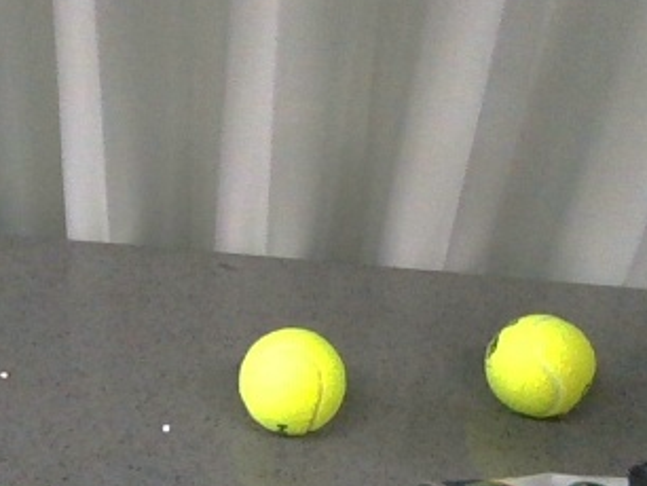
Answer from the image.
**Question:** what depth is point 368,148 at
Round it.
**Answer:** Estimated at 74 centimetres.

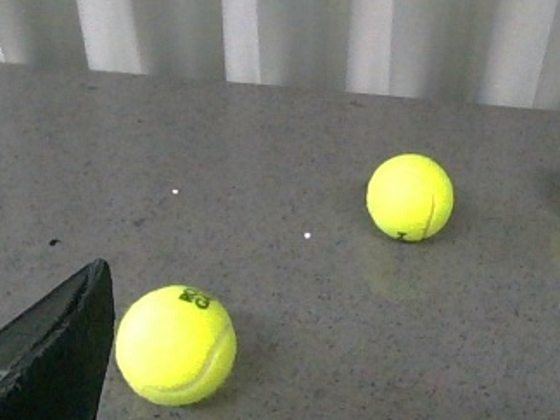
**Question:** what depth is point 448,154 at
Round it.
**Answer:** Estimated at 65 centimetres.

